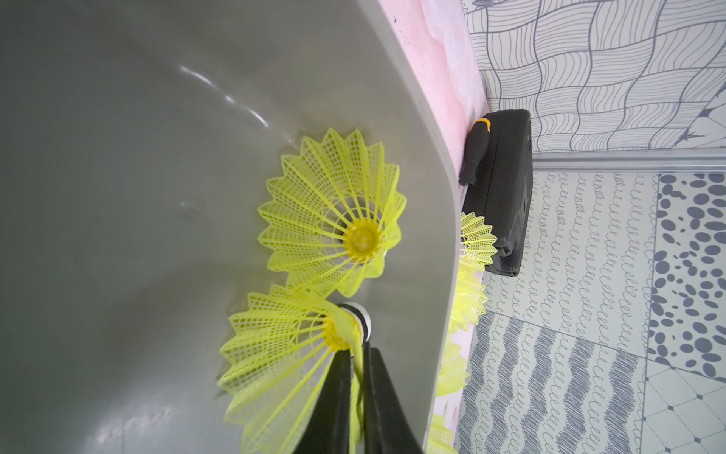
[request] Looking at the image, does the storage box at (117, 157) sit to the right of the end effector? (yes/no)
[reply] No.
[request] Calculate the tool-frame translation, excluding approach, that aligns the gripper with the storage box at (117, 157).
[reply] 6.8 centimeters to the left, 7.1 centimeters up.
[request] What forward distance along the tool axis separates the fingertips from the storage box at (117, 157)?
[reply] 1.0 centimeters.
